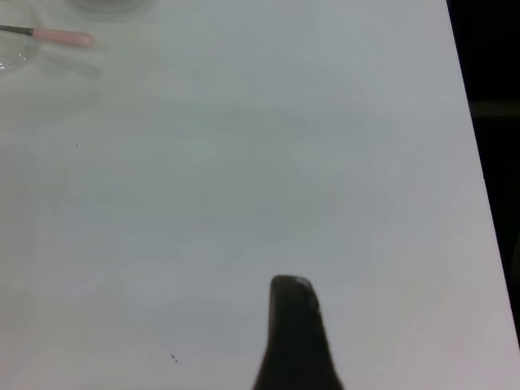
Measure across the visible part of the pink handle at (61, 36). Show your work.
Actual size ≈ 5.4 cm
Endpoints: (32, 34), (92, 40)
Size in pixels = √((92 − 32)² + (40 − 34)²) = 60 px
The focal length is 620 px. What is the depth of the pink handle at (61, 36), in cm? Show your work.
Depth = focal length × actual size ÷ size in pixels = 620 × 5.4 ÷ 60 = 55.8 cm
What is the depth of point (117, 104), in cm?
53.5
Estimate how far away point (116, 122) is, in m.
0.526
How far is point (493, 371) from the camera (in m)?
0.448
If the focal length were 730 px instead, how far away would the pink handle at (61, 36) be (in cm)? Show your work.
Depth = focal length × actual size ÷ size in pixels = 730 × 5.4 ÷ 60 = 65.7 cm
